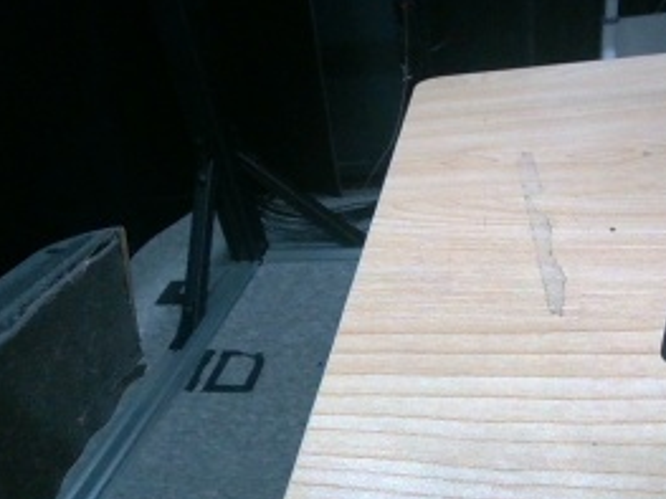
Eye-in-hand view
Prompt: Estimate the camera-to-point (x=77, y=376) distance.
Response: 7.6cm

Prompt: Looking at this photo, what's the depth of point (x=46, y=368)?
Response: 7.0cm

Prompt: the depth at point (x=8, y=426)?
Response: 6.3cm

